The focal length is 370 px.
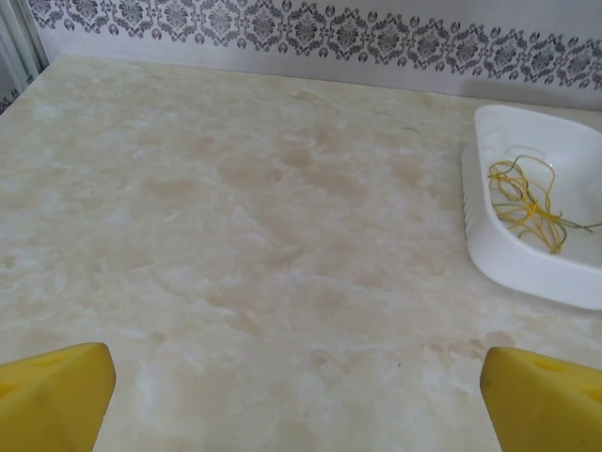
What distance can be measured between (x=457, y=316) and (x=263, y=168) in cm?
24.7

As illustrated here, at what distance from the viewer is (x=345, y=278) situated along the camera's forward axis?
0.33 m

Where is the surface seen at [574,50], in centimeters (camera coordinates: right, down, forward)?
(41.3, -26.4, 54.1)

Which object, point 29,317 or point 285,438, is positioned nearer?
point 285,438

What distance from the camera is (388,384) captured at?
271 millimetres

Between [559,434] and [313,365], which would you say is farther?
[313,365]

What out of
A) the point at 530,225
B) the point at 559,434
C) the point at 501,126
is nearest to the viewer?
the point at 559,434

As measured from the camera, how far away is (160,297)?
0.30 meters

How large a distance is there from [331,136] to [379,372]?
300 mm

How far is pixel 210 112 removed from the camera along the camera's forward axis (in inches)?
18.87

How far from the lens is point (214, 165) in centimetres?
41.1

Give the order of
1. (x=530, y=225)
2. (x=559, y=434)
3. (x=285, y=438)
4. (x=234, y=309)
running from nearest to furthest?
(x=559, y=434) → (x=285, y=438) → (x=234, y=309) → (x=530, y=225)

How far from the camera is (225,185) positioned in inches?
15.37

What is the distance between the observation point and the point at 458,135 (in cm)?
51.1

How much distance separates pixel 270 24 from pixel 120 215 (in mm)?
343

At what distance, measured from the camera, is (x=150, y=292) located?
298 mm

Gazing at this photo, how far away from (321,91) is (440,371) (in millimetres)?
415

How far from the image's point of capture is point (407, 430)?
9.87 inches

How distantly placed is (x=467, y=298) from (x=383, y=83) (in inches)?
14.98

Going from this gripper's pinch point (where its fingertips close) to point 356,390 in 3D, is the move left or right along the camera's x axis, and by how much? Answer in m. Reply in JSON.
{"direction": "right", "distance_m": 0.043}

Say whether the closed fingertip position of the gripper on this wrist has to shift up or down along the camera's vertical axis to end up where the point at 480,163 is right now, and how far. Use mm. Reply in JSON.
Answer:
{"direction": "up", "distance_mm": 98}

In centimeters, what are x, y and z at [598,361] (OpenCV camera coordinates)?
(25.1, 10.9, 30.2)

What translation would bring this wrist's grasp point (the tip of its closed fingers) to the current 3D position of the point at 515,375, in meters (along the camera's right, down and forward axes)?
(0.048, -0.002, -0.013)

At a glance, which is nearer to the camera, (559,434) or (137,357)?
(559,434)

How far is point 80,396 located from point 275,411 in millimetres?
192

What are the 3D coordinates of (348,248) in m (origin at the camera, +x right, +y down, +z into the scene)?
(0.051, 0.018, 0.353)

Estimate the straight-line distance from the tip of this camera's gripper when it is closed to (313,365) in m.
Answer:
0.19
